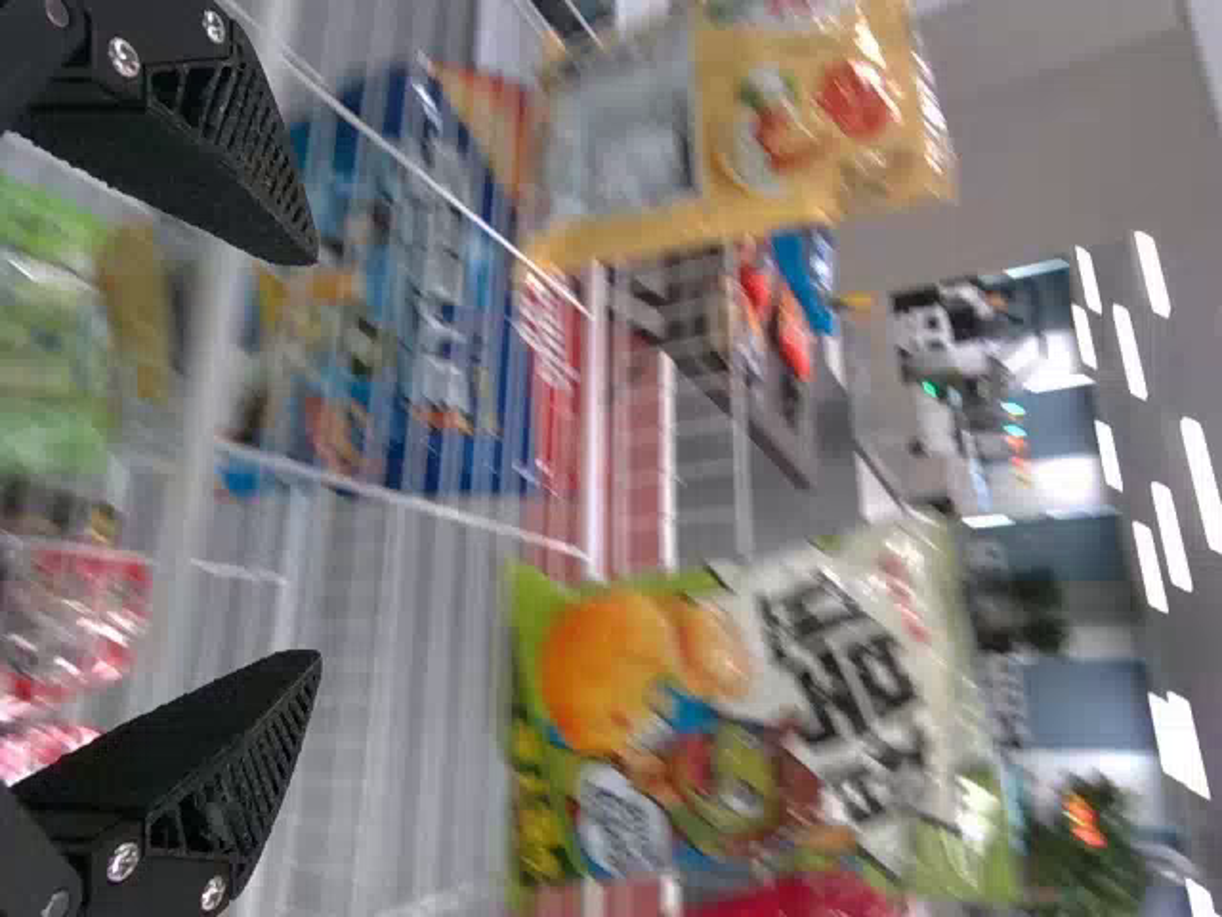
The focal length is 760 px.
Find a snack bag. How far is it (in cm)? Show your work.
Position in the image: (728, 725)
Edge pixels: (511, 755), (983, 709)
Size in pixels = sqrt((983 - 511)**2 + (755 - 709)**2) = 474 px
True size ~ 21.1 cm
Depth = focal length * true size / size in pixels = 760 * 21.1 / 474 = 33.8 cm
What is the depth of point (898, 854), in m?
0.313
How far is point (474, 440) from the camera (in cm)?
44.5
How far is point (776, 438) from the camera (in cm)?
147.5
